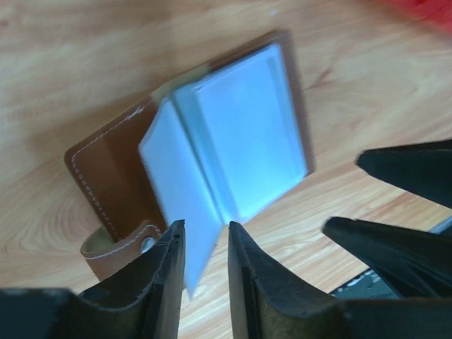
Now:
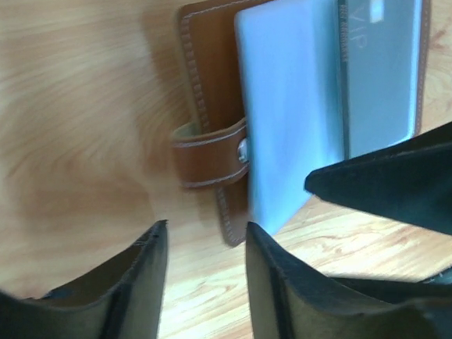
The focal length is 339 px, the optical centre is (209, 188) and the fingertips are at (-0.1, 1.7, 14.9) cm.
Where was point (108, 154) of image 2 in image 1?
[34, 235]
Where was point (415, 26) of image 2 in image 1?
[282, 88]
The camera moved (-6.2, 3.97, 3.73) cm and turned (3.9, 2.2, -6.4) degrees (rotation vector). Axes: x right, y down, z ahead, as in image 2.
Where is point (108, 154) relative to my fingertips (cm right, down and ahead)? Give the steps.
Match in image 1: (34, 235)
Lens distortion: small
Corrected for the turn = (34, 235) rotated by (-3.9, -2.2, 6.4) degrees = (10, 239)
Parallax in x = 10 − 108 = -98 px
Pixels from centre = 10 − 209 = -199 px
Depth = (focal length × move right − pixels from centre × move ahead) / parallax = (339 × (-6.2) − (-199) × 3.73) / (-98) = (-2101.8 − (-742.27)) / (-98) = -1359.53 / (-98) = 13.9 cm
Right of the camera = (x − centre x) × depth / focal length = (108 − 209) × 13.9 / 339 = -4.1 cm
Down from the camera = (y − centre y) × depth / focal length = (154 − 188) × 13.9 / 339 = -1.4 cm
Offset = (right, down, depth) − fingertips = (-4.1, -1.4, 13.9) − (-0.1, 1.7, 14.9) = (-4.0, -3.1, -1.0) cm
Between the fingers? no
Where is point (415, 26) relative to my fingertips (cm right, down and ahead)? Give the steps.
Match in image 1: (282, 88)
Lens distortion: small
Corrected for the turn = (282, 88) rotated by (-3.9, -2.2, 6.4) degrees = (277, 121)
Parallax in x = 277 − 415 = -138 px
Pixels from centre = 277 − 209 = 68 px
Depth = (focal length × move right − pixels from centre × move ahead) / parallax = (339 × (-6.2) − 68 × 3.73) / (-138) = (-2101.8 − 253.64) / (-138) = -2355.44 / (-138) = 17.1 cm
Right of the camera ≈ 10.6 cm
Down from the camera ≈ -8.3 cm
Offset = (right, down, depth) − fingertips = (10.6, -8.3, 17.1) − (-0.1, 1.7, 14.9) = (10.7, -10.0, 2.2) cm
Between the fingers? no
